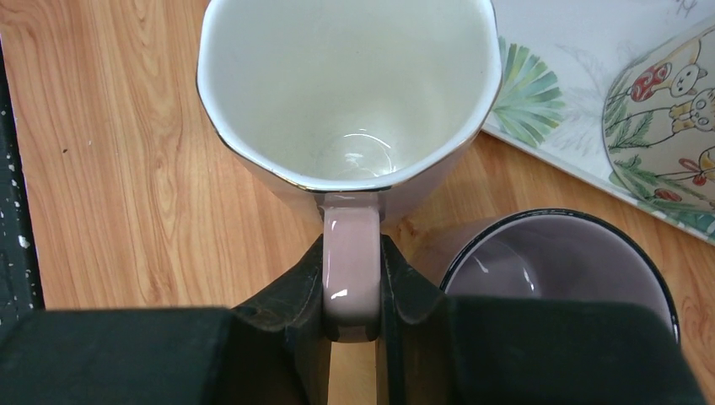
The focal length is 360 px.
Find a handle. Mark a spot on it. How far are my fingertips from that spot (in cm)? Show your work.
Where the fingertips would meet: at (339, 244), depth ≈ 14.9 cm
Handle: at (351, 232), depth ≈ 10.4 cm
Ahead = object depth − fingertip depth = 10.4 − 14.9 = -4.5 cm
Right of the fingertips ≈ 0.5 cm
Down from the fingertips ≈ -0.9 cm
Distance = √(ahead² + right² + down²) = √((-4.5)² + 0.5² + (-0.9)²) = 4.6 cm
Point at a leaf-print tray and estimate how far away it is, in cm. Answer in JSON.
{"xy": [572, 40], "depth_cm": 21.9}
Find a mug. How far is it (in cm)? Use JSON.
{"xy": [545, 253], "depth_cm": 18.8}
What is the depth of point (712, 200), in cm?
17.5
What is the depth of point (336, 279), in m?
0.099
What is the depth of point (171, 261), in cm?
20.1
